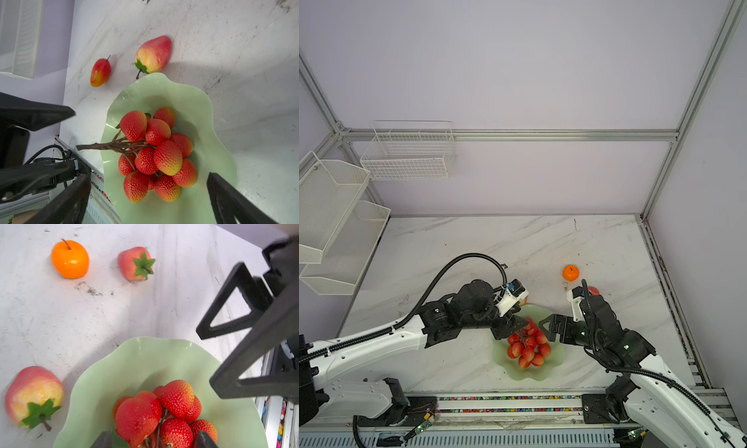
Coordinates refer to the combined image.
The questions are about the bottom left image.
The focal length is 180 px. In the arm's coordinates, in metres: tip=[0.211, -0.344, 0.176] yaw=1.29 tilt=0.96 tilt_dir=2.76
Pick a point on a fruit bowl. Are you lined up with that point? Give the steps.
Fruit bowl: pixel (153, 355)
Going straight down, the gripper lands at: (142, 443)
Error right in the image ≈ 0.015 m
Error up in the image ≈ 0.097 m
Image right, in the arm's axes = (cos(yaw), sin(yaw)) = (cos(1.29), sin(1.29)) = (0.277, 0.961)
Image up, in the arm's axes = (-sin(yaw), cos(yaw)) = (-0.961, 0.277)
Move = error right × image right + error up × image up = 0.015 × (0.277, 0.961) + 0.097 × (-0.961, 0.277) = (-0.089, 0.041) m
Target = tip + move = (0.211, -0.344) + (-0.089, 0.041) = (0.122, -0.303) m
Distance to move = √((-0.089)² + 0.041²) = 0.098 m
Lined up (within 0.02 m)? 0.098 ≥ 0.02, so no
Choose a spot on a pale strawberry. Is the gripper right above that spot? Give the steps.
Pale strawberry: pixel (33, 394)
Going straight down, the gripper lands at: (142, 443)
Error right in the image ≈ -0.117 m
Error up in the image ≈ 0.044 m
Image right, in the arm's axes = (cos(yaw), sin(yaw)) = (cos(1.29), sin(1.29)) = (0.277, 0.961)
Image up, in the arm's axes = (-sin(yaw), cos(yaw)) = (-0.961, 0.277)
Move = error right × image right + error up × image up = -0.117 × (0.277, 0.961) + 0.044 × (-0.961, 0.277) = (-0.075, -0.100) m
Target = tip + move = (0.211, -0.344) + (-0.075, -0.100) = (0.136, -0.444) m
Distance to move = √((-0.075)² + (-0.100)²) = 0.125 m
Lined up (within 0.02 m)? 0.125 ≥ 0.02, so no
